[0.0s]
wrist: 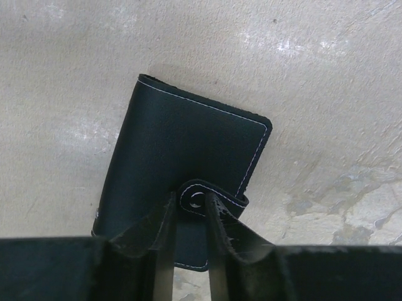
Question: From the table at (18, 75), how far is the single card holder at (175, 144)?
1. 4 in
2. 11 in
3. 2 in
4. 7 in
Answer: 1

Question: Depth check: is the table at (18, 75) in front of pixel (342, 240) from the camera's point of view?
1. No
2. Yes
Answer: 2

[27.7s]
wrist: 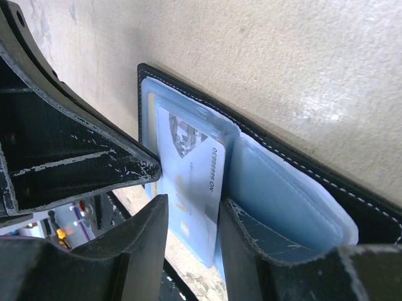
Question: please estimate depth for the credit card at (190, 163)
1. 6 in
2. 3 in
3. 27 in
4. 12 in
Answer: 1

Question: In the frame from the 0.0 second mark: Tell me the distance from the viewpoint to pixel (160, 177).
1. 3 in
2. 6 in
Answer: 2

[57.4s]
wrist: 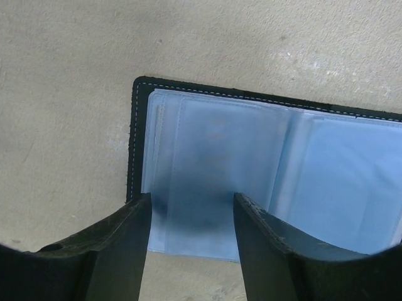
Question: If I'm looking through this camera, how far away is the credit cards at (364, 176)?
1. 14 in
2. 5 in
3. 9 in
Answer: 2

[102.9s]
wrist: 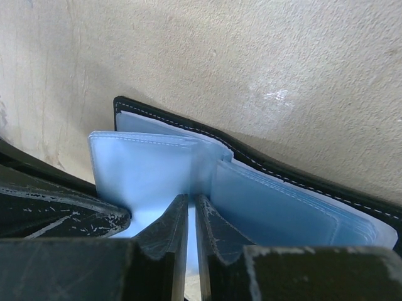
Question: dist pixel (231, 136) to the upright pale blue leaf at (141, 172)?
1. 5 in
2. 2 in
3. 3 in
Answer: 2

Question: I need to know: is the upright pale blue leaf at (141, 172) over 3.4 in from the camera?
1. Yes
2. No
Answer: 1

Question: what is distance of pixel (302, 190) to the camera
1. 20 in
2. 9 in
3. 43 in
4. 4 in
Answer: 4

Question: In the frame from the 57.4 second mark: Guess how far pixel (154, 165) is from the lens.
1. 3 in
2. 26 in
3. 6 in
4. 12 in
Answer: 3

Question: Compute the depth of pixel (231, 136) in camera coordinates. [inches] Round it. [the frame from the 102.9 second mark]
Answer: 5 in

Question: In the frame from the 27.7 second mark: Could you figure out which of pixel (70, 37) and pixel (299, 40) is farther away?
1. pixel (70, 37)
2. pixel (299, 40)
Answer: 1

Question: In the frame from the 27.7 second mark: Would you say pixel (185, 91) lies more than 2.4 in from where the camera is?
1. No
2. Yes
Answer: 2

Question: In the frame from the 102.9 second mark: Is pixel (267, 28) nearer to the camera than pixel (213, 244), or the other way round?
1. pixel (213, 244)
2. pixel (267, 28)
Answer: 1

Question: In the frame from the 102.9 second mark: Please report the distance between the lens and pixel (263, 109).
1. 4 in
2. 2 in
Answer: 1

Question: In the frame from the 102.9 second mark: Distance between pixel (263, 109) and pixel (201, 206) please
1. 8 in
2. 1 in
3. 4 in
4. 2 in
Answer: 4

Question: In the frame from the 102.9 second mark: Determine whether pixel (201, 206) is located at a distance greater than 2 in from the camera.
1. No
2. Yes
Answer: 2

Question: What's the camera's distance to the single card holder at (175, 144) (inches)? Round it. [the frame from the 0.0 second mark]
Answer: 6 in

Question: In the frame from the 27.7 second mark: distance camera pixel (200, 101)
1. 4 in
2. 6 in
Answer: 2

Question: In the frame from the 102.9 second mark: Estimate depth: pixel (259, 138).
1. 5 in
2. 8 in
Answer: 1

